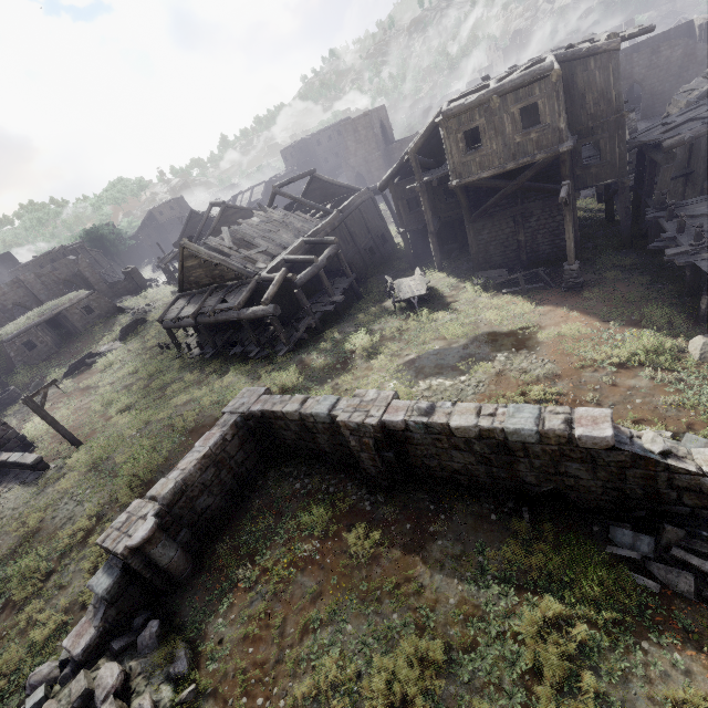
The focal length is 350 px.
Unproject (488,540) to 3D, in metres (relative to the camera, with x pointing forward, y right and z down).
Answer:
(7.99, 3.03, 4.21)

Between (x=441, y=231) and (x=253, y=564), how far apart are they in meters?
26.3

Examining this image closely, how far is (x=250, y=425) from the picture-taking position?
1180cm

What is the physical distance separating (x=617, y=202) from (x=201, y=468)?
76.0ft

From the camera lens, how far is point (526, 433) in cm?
714

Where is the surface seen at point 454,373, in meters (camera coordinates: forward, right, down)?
(13.78, 3.90, 0.75)

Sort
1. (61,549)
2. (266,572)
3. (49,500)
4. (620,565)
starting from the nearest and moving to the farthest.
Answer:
(620,565)
(266,572)
(61,549)
(49,500)

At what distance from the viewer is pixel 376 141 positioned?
1761 inches

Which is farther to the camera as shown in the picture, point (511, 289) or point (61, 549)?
point (511, 289)

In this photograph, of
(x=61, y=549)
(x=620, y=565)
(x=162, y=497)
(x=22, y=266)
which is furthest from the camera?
(x=22, y=266)

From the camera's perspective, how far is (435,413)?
27.6 ft

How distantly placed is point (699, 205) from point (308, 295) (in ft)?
64.0

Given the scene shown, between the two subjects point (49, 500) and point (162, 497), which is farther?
point (49, 500)

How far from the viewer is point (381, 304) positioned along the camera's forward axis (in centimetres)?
2053

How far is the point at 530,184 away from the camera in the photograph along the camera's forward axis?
1736 centimetres

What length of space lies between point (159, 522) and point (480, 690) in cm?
799

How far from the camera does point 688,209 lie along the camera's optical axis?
592 inches

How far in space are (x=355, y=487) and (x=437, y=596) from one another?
371 centimetres

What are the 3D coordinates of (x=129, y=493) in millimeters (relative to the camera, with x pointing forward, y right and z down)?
(12750, -8068, 5040)

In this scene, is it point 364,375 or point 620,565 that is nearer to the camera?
point 620,565

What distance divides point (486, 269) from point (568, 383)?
11619 millimetres

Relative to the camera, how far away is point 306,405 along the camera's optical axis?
1062cm

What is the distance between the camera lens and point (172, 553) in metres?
9.14
